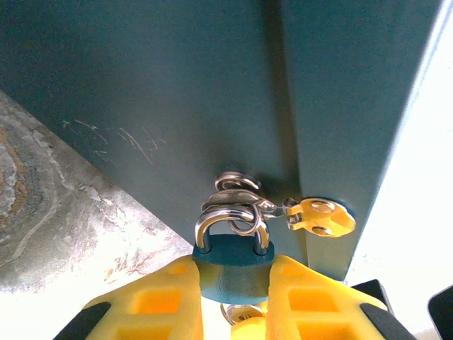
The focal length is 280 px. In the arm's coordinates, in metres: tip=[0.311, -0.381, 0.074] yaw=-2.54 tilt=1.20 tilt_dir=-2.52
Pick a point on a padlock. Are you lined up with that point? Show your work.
Padlock: at (233, 262)
Where the gripper would land if it went straight down: (230, 273)
Error right in the image ≈ -0.001 m
Error up in the image ≈ 0.007 m
Image right, in the arm's axes = (cos(yaw), sin(yaw)) = (cos(-2.54), sin(-2.54)) = (-0.824, -0.566)
Image up, in the arm's axes = (-sin(yaw), cos(yaw)) = (0.566, -0.824)
Move = error right × image right + error up × image up = -0.001 × (-0.824, -0.566) + 0.007 × (0.566, -0.824) = (0.005, -0.005) m
Target = tip + move = (0.311, -0.381) + (0.005, -0.005) = (0.316, -0.386) m
Distance to move = √(0.005² + (-0.005)²) = 0.007 m
Lined up (within 0.02 m)? 0.007 < 0.02, so yes
